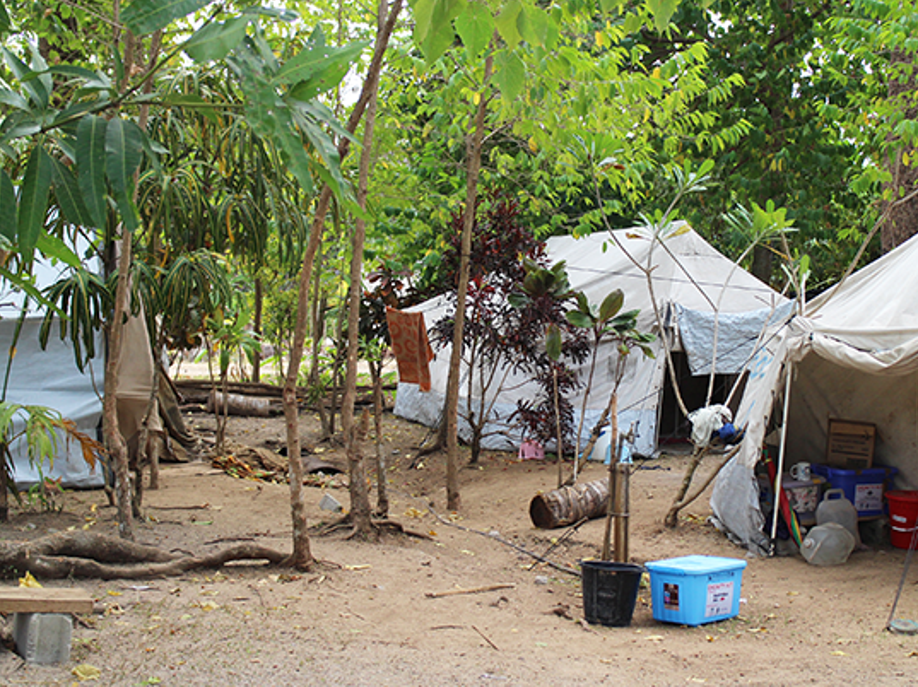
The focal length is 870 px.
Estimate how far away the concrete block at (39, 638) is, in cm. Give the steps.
Edge pixels: (13, 637), (71, 637)
True size ≈ 23.8 cm
Size in the image = 71 − 13 = 58 px
Depth = focal length × true size ÷ size in the image = 870 × 23.8 ÷ 58 = 357.0 cm
